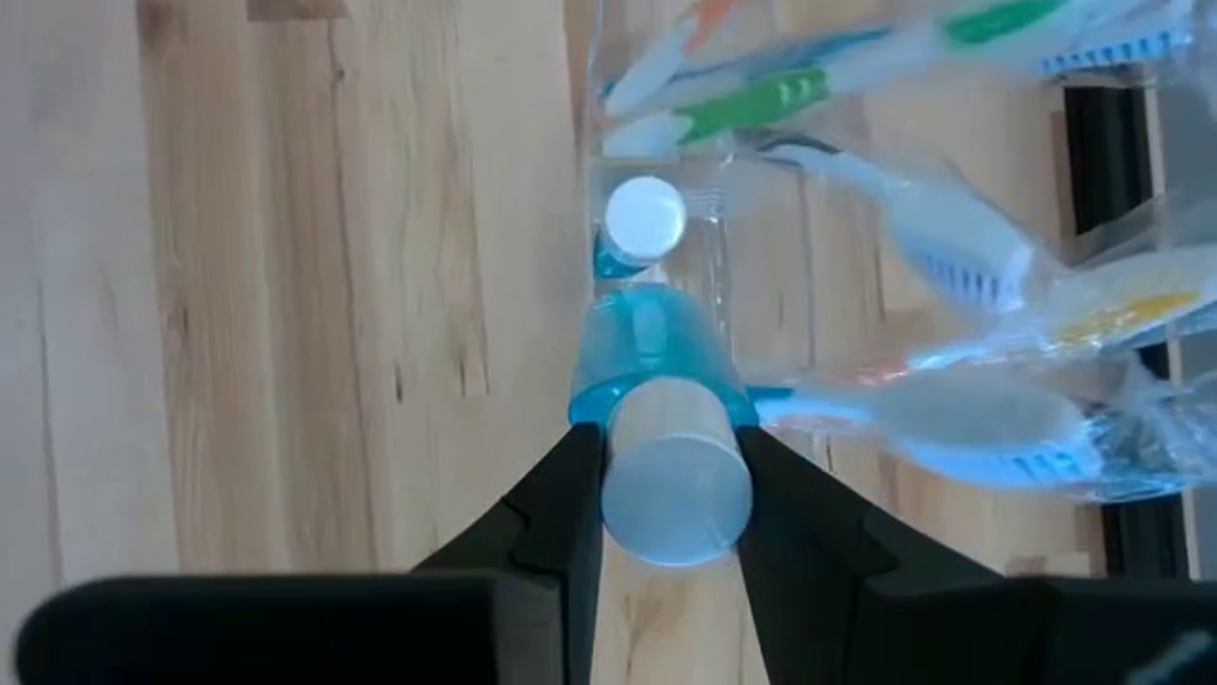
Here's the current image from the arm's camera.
<question>Ignore everything else; how wide is the white cap near [643, 210], in cm?</question>
<answer>Roughly 2.2 cm.</answer>
